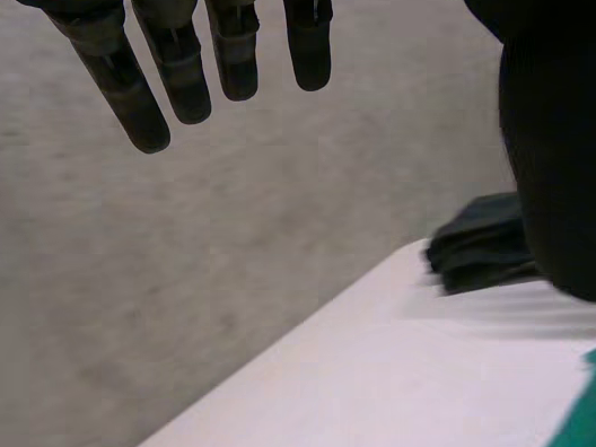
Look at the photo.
Not the pixel distance, the real one: how far is pixel (x=184, y=349) from pixel (x=66, y=222)?
Answer:
They're about 9.1 in apart.
Check if pixel (x=404, y=67) is closer to camera than pixel (x=66, y=222). Answer yes or no.
Answer:
No
How far would I have to move to get from pixel (x=402, y=130) to pixel (x=404, y=67) in a straight line?
Answer:
Around 6.6 in.
distance from camera to pixel (x=123, y=338)?
Answer:
23.2 in from the camera.
Along the viewing direction, how far away is pixel (x=24, y=97)?
Answer:
The camera is 23.0 in from pixel (x=24, y=97).
Would pixel (x=402, y=130) be farther from the viewpoint than pixel (x=184, y=349)? Answer yes or no.
Answer:
Yes
